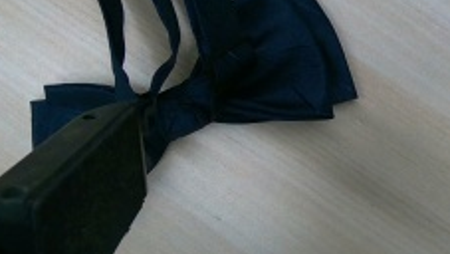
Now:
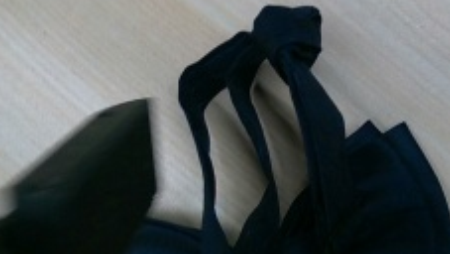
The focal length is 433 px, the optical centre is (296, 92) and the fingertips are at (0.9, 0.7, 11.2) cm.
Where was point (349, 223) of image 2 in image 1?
[237, 56]
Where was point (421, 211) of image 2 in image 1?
[310, 48]
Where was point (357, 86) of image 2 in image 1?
out of view
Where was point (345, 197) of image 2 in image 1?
[231, 34]
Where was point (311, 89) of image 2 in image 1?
out of view
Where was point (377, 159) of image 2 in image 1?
[269, 8]
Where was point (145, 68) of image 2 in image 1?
out of view
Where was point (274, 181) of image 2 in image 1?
[179, 37]
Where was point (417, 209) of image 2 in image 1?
[306, 47]
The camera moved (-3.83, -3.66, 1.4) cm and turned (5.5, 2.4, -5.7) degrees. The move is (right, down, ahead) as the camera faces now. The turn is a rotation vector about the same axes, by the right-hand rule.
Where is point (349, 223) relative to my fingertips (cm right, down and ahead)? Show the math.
In image 1: (237, 56)
Lens distortion: small
Corrected for the turn = (237, 56) rotated by (-5.5, -2.4, 5.7) degrees = (221, 91)
Disparity in y = 91 − 223 = -132 px
Pixels from centre = 91 − 92 = -1 px
Depth = (focal length × move down − pixels from centre × move ahead) ÷ disparity = (433 × (-3.66) − (-1) × 1.4) ÷ (-132) = (-1584.78 − (-1.4)) ÷ (-132) = -1583.38 ÷ (-132) = 12.0 cm
Right of the camera = (x − centre x) × depth ÷ focal length = (349 − 296) × 12.0 ÷ 433 = 1.5 cm
Down from the camera = (y − centre y) × depth ÷ focal length = (223 − 92) × 12.0 ÷ 433 = 3.6 cm
Offset = (right, down, depth) − fingertips = (1.5, 3.6, 12.0) − (0.9, 0.7, 11.2) = (0.6, 2.9, 0.8) cm
Between the fingers? no
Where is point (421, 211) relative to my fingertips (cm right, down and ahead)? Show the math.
In image 1: (310, 48)
Lens distortion: small
Corrected for the turn = (310, 48) rotated by (-5.5, -2.4, 5.7) degrees = (294, 90)
Disparity in x = 294 − 421 = -127 px
Pixels from centre = 294 − 296 = -2 px
Depth = (focal length × move right − pixels from centre × move ahead) ÷ disparity = (433 × (-3.83) − (-2) × 1.4) ÷ (-127) = (-1658.39 − (-2.8)) ÷ (-127) = -1655.59 ÷ (-127) = 13.0 cm
Right of the camera = (x − centre x) × depth ÷ focal length = (421 − 296) × 13.0 ÷ 433 = 3.8 cm
Down from the camera = (y − centre y) × depth ÷ focal length = (211 − 92) × 13.0 ÷ 433 = 3.6 cm
Offset = (right, down, depth) − fingertips = (3.8, 3.6, 13.0) − (0.9, 0.7, 11.2) = (2.9, 2.9, 1.8) cm
Between the fingers? no
